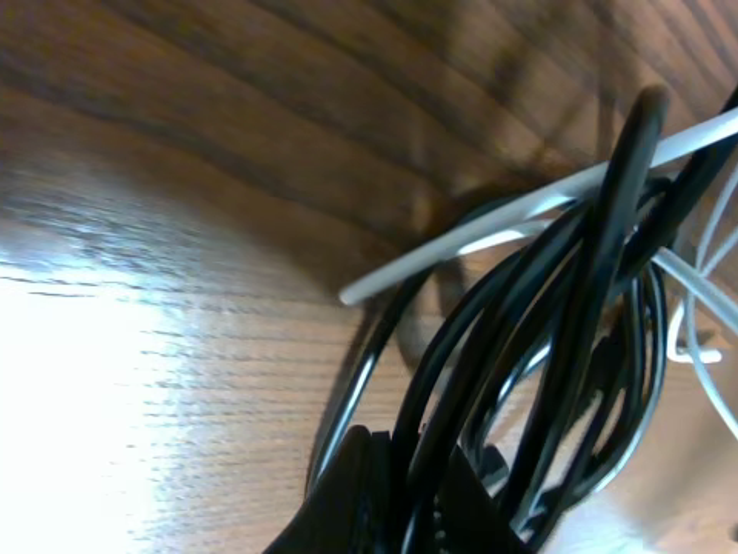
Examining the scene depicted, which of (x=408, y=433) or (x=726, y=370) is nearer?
(x=408, y=433)

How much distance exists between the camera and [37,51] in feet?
0.218

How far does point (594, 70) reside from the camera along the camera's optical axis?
0.108m

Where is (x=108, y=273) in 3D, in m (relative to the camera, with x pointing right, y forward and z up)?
(-0.043, 0.086, 0.001)

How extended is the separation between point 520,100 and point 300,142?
48 millimetres

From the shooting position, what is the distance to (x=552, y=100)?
0.352 ft

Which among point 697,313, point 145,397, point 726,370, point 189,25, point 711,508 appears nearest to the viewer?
point 189,25

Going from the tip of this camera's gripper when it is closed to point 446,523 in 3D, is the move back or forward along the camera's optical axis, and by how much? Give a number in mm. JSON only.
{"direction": "back", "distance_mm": 33}

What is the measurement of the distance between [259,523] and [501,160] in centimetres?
11.9

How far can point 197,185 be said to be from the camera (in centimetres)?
8.4

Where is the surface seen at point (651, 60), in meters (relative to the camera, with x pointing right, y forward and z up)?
(0.067, 0.114, 0.051)

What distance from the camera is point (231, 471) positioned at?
0.416 ft

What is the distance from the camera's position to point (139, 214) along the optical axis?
0.083 meters

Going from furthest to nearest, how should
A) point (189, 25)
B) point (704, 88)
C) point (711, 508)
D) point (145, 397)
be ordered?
point (711, 508), point (704, 88), point (145, 397), point (189, 25)

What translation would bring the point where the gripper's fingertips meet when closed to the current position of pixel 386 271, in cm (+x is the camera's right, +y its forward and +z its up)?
(-0.1, 1.7, 3.5)

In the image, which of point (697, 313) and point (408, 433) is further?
point (697, 313)

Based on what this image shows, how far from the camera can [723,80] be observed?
12.9 centimetres

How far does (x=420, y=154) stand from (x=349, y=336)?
4.5 centimetres

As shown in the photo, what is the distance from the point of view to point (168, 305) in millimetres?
94

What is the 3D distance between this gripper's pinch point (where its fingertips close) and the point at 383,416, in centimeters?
4.7

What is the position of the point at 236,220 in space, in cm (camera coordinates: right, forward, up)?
(-2.4, 9.1, 1.0)

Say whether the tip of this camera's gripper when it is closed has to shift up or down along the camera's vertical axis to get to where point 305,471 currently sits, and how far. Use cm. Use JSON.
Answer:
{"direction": "down", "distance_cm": 2.1}

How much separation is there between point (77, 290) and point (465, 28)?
0.081 m

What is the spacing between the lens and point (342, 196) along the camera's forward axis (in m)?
0.098

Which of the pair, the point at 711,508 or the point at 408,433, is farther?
the point at 711,508

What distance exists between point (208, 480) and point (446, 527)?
0.082 meters

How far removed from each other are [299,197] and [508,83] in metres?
0.048
